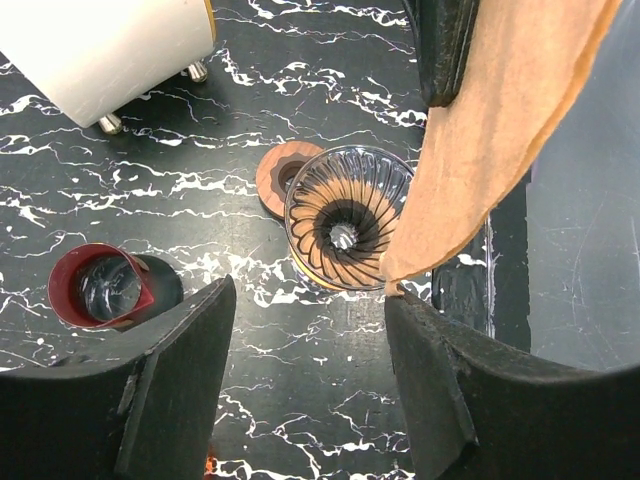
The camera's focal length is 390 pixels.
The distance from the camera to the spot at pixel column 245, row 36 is 53 cm.
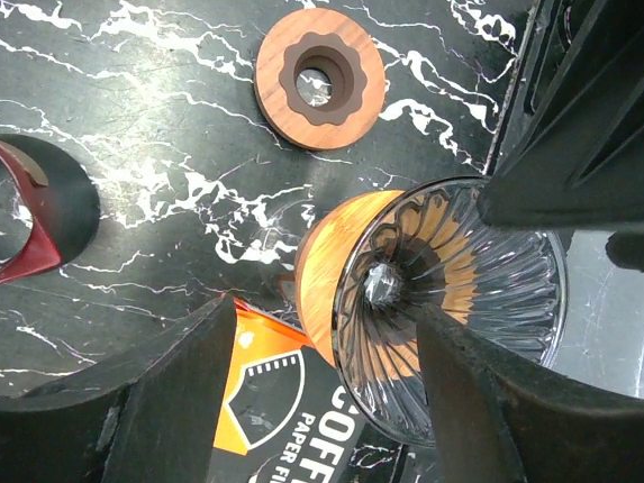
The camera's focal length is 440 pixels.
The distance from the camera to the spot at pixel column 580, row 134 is 12 cm.
